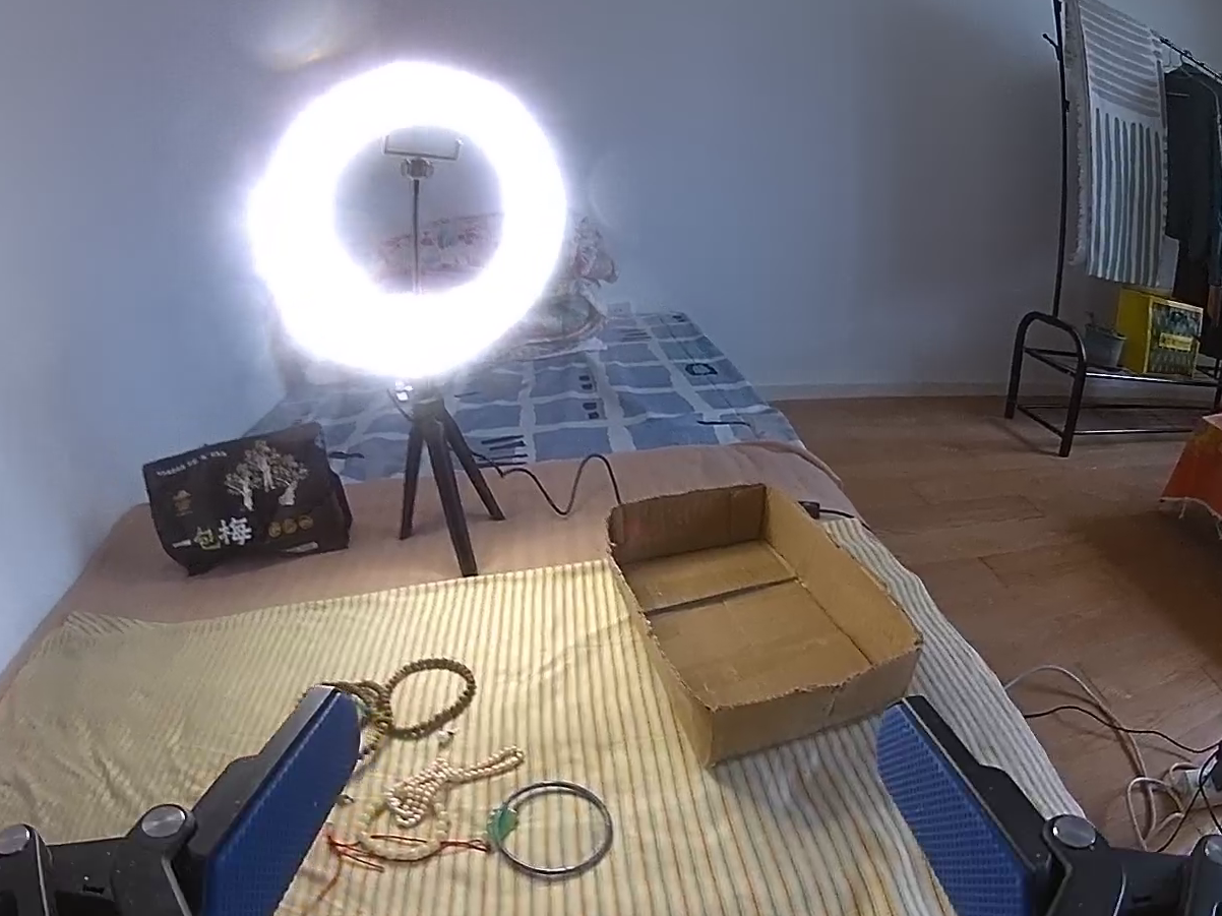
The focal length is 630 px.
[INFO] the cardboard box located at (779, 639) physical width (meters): 0.178
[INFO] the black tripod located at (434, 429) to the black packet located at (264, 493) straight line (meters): 0.217
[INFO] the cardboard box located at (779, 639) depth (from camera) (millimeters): 481
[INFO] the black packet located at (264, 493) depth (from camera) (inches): 24.1
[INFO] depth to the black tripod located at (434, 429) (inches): 23.2
